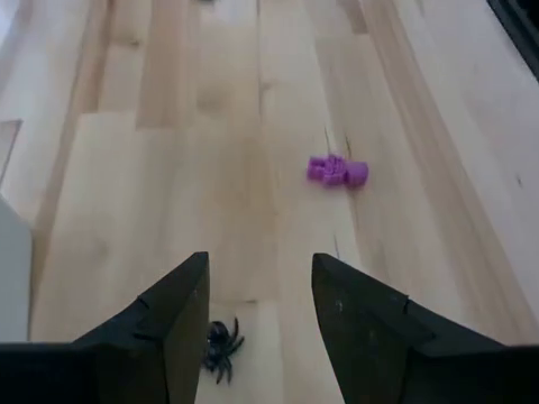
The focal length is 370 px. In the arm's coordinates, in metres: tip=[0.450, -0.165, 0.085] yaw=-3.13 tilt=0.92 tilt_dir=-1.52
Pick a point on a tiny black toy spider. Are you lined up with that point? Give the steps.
Tiny black toy spider: pixel (224, 342)
Where the gripper would land if lowered straight down: (260, 334)
Gap right in the picture ~ -0.018 m
Gap up in the picture ~ -0.004 m
Picture right, in the arm's axes = (cos(yaw), sin(yaw)) = (cos(-3.13), sin(-3.13)) = (-1.000, -0.012)
Picture up, in the arm's axes = (-sin(yaw), cos(yaw)) = (0.012, -1.000)
Move = gap right * picture right + gap up * picture up = -0.018 * (-1.000, -0.012) + (-0.004) * (0.012, -1.000) = (0.018, 0.004) m
Target = tip + move = (0.450, -0.165) + (0.018, 0.004) = (0.468, -0.161) m
Distance to move = sqrt(0.018**2 + 0.004**2) = 0.018 m
Lined up (within 0.02 m)? 0.018 < 0.02, so yes
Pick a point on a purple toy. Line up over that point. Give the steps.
Purple toy: pixel (336, 172)
Where the gripper would land if lowered straight down: (260, 334)
Gap right in the picture ~ 0.047 m
Gap up in the picture ~ 0.086 m
Picture right, in the arm's axes = (cos(yaw), sin(yaw)) = (cos(-3.13), sin(-3.13)) = (-1.000, -0.012)
Picture up, in the arm's axes = (-sin(yaw), cos(yaw)) = (0.012, -1.000)
Move = gap right * picture right + gap up * picture up = 0.047 * (-1.000, -0.012) + 0.086 * (0.012, -1.000) = (-0.046, -0.087) m
Target = tip + move = (0.450, -0.165) + (-0.046, -0.087) = (0.404, -0.252) m
Distance to move = sqrt((-0.046)**2 + (-0.087)**2) = 0.098 m
Lined up before the move (within 0.02 m)? 0.098 >= 0.02, so no
